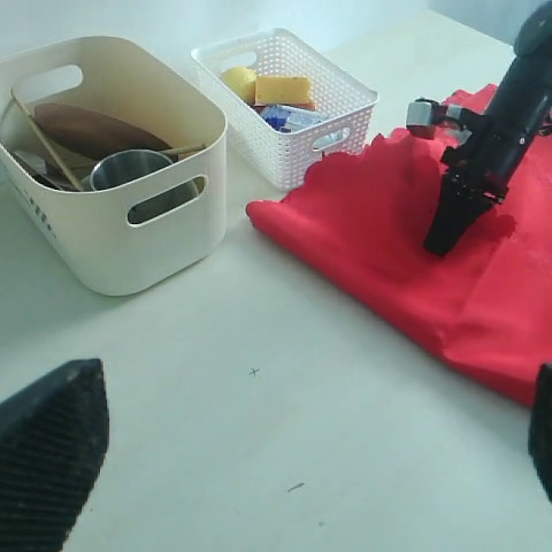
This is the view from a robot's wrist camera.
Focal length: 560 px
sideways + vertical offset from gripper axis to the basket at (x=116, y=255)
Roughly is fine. 18 centimeters left; 11 centimeters down.
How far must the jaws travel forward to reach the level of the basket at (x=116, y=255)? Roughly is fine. 36 centimeters.
